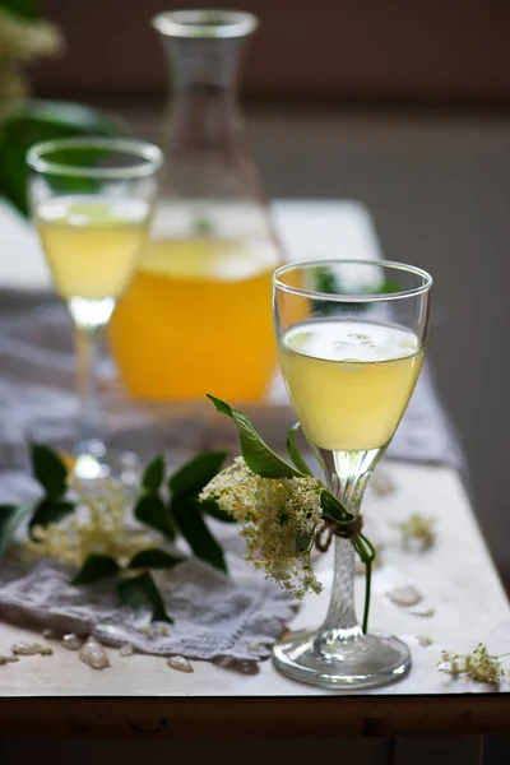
Taking the elderflower sprig at (283, 510) as the closer one, how much farther is the second wine glass at (93, 250)? Use m.
Answer:
Approx. 0.273 meters.
Camera distance of the twisted glass stem at (343, 582)? Use m.
Answer:
Approx. 0.848 meters.
How far from the camera would you say point (29, 571) is? Use m.
Answer:
Approx. 0.940 meters.
